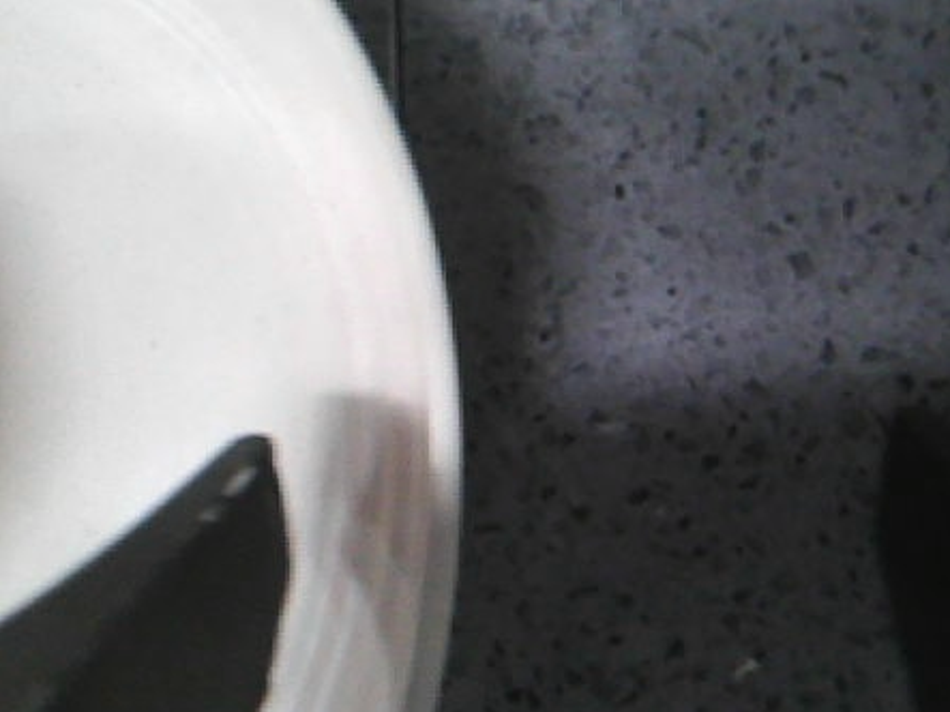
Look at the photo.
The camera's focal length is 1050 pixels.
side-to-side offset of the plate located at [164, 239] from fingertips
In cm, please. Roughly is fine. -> left: 6
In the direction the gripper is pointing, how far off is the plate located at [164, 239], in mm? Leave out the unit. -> 36
